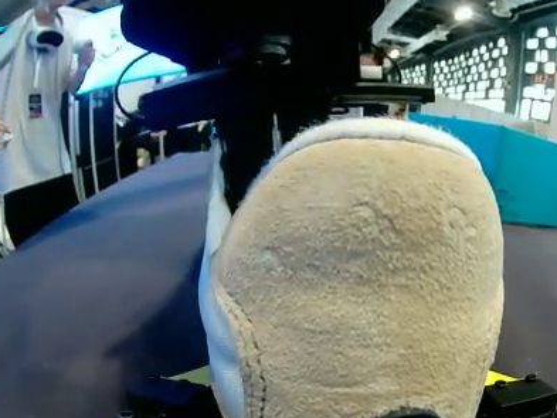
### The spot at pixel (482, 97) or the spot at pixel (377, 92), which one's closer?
the spot at pixel (377, 92)

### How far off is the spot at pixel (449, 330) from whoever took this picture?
~4.8cm

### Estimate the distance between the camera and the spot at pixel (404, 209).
~4.9cm

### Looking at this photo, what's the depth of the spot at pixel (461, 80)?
~606.0cm

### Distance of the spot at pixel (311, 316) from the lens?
~5.2cm

